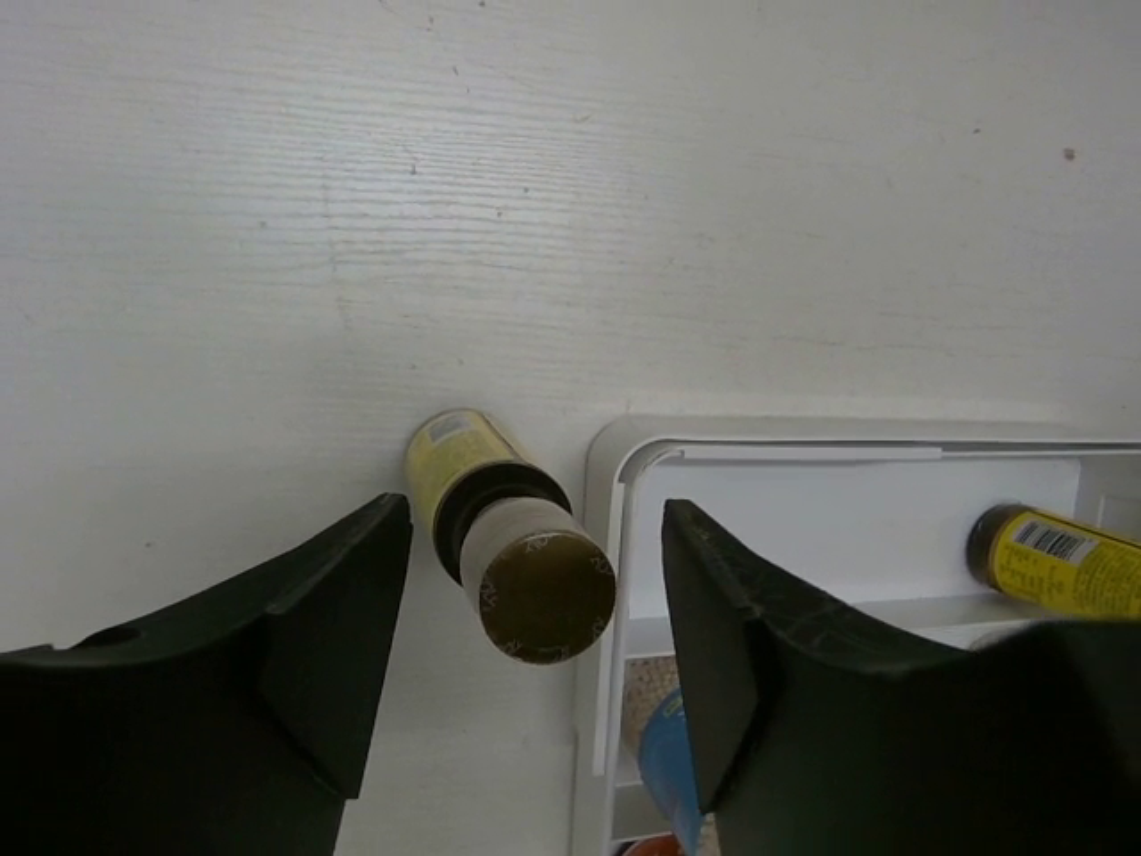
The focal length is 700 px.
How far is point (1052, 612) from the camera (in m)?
0.310
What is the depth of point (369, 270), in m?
0.262
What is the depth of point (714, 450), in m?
0.256
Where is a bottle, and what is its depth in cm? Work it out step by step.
Pixel: (1040, 557)
Endpoints: (1045, 605), (1073, 521)
Apparent size = √((1073 - 1045)² + (605 - 521)²) = 89 px
Actual size ≈ 4.0 cm
Distance from the camera = focal length × actual size / apparent size = 700 × 4.0 / 89 = 31.5 cm
